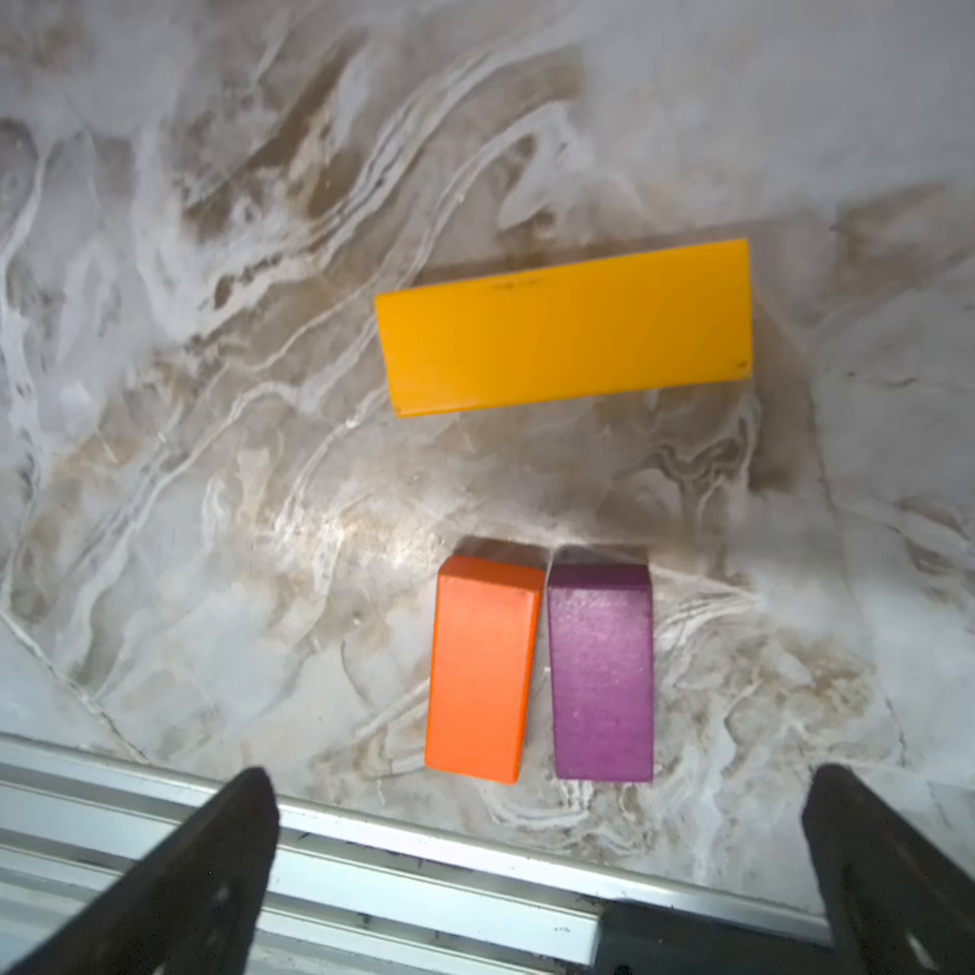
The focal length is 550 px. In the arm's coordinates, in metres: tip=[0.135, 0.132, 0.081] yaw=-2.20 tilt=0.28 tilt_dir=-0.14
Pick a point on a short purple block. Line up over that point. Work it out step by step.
Short purple block: at (603, 671)
Where the gripper would land: (576, 630)
Offset right in the picture ≈ 0.008 m
Offset up in the picture ≈ -0.011 m
Picture right, in the arm's axes = (cos(yaw), sin(yaw)) = (cos(-2.20), sin(-2.20)) = (-0.589, -0.808)
Picture up, in the arm's axes = (-sin(yaw), cos(yaw)) = (0.808, -0.589)
Move = offset right × picture right + offset up × picture up = 0.008 × (-0.589, -0.808) + (-0.011) × (0.808, -0.589) = (-0.014, 0.000) m
Target = tip + move = (0.135, 0.132) + (-0.014, 0.000) = (0.121, 0.132) m
Length of the move = √((-0.014)² + 0.000²) = 0.014 m
Lined up before moving (within 0.02 m)? 0.014 < 0.02, so yes
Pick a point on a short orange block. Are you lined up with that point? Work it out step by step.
Short orange block: at (479, 667)
Where the gripper would land: (576, 630)
Offset right in the picture ≈ -0.027 m
Offset up in the picture ≈ -0.012 m
Picture right, in the arm's axes = (cos(yaw), sin(yaw)) = (cos(-2.20), sin(-2.20)) = (-0.589, -0.808)
Picture up, in the arm's axes = (-sin(yaw), cos(yaw)) = (0.808, -0.589)
Move = offset right × picture right + offset up × picture up = -0.027 × (-0.589, -0.808) + (-0.012) × (0.808, -0.589) = (0.006, 0.029) m
Target = tip + move = (0.135, 0.132) + (0.006, 0.029) = (0.141, 0.161) m
Length of the move = √(0.006² + 0.029²) = 0.030 m
Lined up (within 0.02 m)? 0.030 ≥ 0.02, so no
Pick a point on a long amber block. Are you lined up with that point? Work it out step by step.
Long amber block: at (566, 325)
Where the gripper would land: (576, 630)
Offset right in the picture ≈ -0.003 m
Offset up in the picture ≈ 0.076 m
Picture right, in the arm's axes = (cos(yaw), sin(yaw)) = (cos(-2.20), sin(-2.20)) = (-0.589, -0.808)
Picture up, in the arm's axes = (-sin(yaw), cos(yaw)) = (0.808, -0.589)
Move = offset right × picture right + offset up × picture up = -0.003 × (-0.589, -0.808) + 0.076 × (0.808, -0.589) = (0.063, -0.042) m
Target = tip + move = (0.135, 0.132) + (0.063, -0.042) = (0.198, 0.090) m
Length of the move = √(0.063² + (-0.042)²) = 0.076 m
Lined up (within 0.02 m)? 0.076 ≥ 0.02, so no
